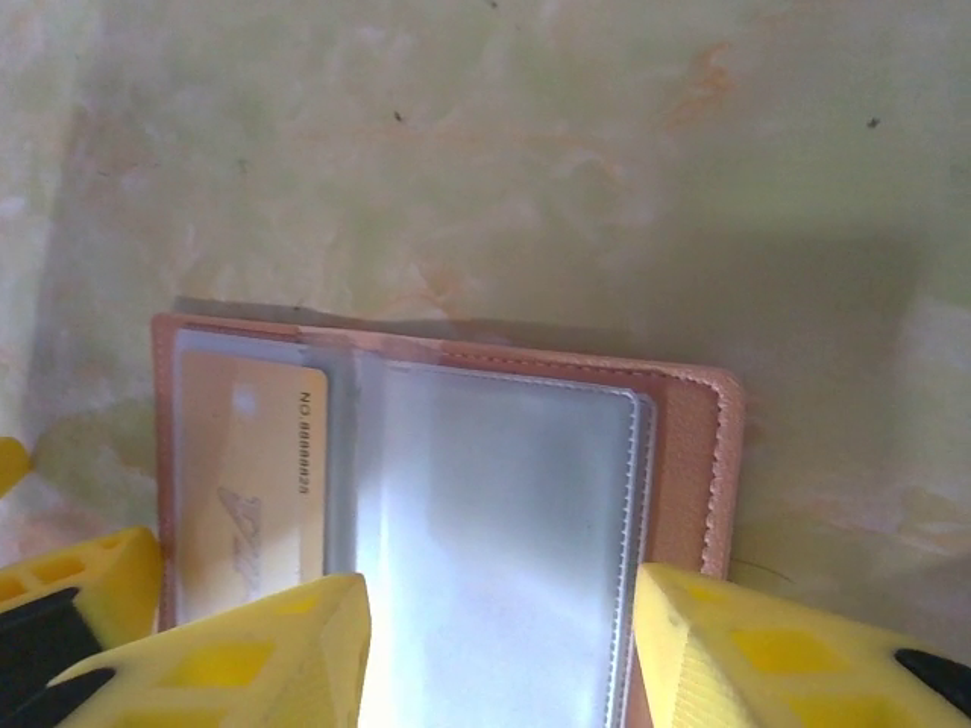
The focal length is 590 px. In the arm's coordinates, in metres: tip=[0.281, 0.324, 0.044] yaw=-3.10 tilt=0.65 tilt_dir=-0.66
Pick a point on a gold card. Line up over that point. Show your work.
Gold card: at (251, 486)
Spot straight below the gripper: (564, 548)
Gap right in the picture: about -0.085 m
Gap up in the picture: about 0.006 m
Picture right, in the arm's axes = (cos(yaw), sin(yaw)) = (cos(-3.10), sin(-3.10)) = (-0.999, -0.042)
Picture up, in the arm's axes = (-sin(yaw), cos(yaw)) = (0.042, -0.999)
Move = gap right * picture right + gap up * picture up = -0.085 * (-0.999, -0.042) + 0.006 * (0.042, -0.999) = (0.085, -0.002) m
Goal = tip + move = (0.281, 0.324) + (0.085, -0.002) = (0.366, 0.322) m
Length of the move = sqrt(0.085^2 + (-0.002)^2) = 0.085 m
Lined up before moving (within 0.02 m)? 0.085 >= 0.02, so no
